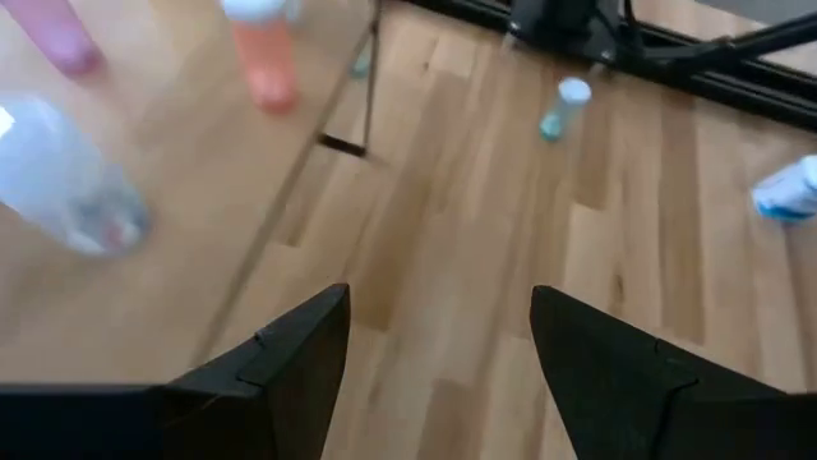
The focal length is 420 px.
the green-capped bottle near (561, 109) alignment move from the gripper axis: Right: 13.2 centimetres / up: 3.3 centimetres.
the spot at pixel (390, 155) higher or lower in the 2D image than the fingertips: Higher.
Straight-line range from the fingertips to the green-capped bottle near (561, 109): 34.4 centimetres.
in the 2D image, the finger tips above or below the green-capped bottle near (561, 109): Below.
